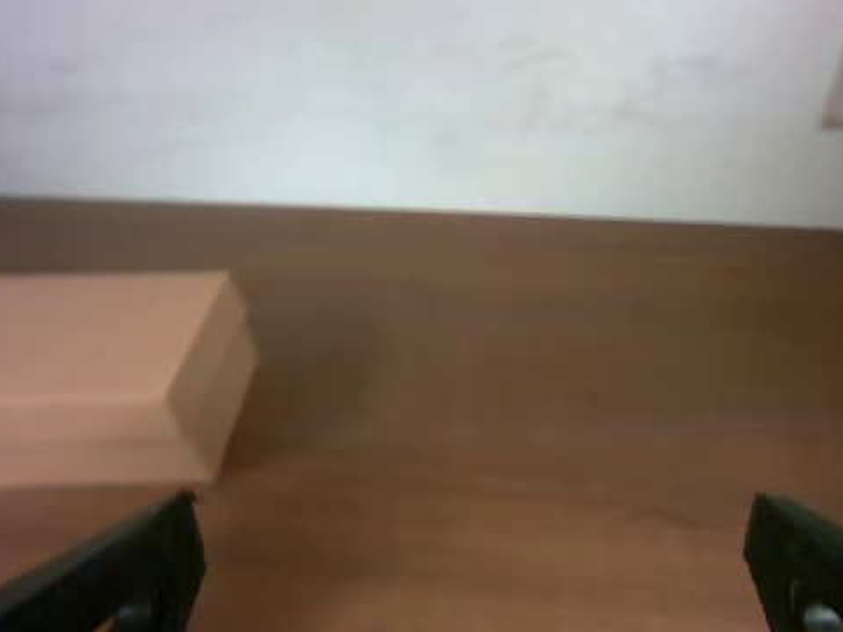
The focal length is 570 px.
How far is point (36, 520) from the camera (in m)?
0.404
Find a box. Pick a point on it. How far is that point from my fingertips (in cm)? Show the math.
Where the fingertips would meet: at (478, 523), depth: about 9.5 cm
Box: at (88, 367), depth: about 37.6 cm
Ahead = object depth - fingertip depth = 37.6 - 9.5 = 28.1 cm
Right of the fingertips: about -26.0 cm
Down from the fingertips: about 0.1 cm
Total distance = sqrt(ahead^2 + right^2 + down^2) = sqrt(28.1^2 + (-26.0)^2 + 0.1^2) = 38.3 cm
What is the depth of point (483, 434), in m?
0.465
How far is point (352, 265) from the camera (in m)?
0.648
